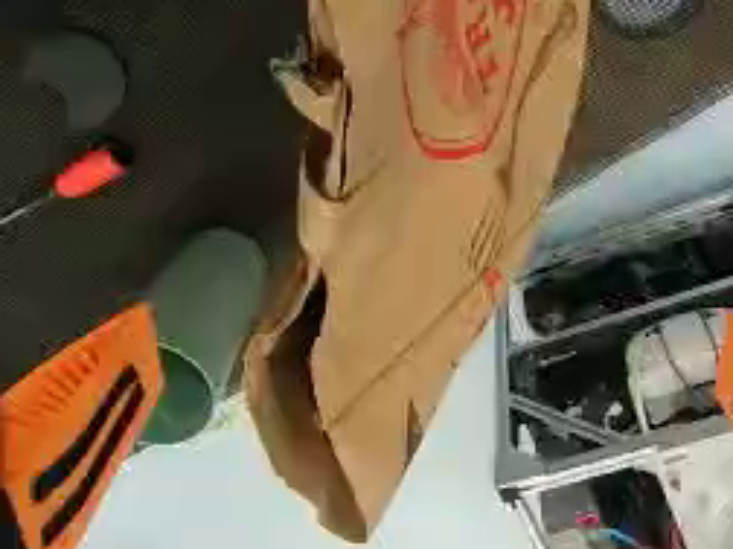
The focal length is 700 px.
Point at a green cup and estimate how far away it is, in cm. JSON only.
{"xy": [210, 289], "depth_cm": 50.7}
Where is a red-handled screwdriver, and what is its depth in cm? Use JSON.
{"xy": [100, 167], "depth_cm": 55.0}
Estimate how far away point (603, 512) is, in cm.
88.9
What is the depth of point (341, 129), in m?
0.207
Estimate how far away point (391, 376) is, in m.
0.289
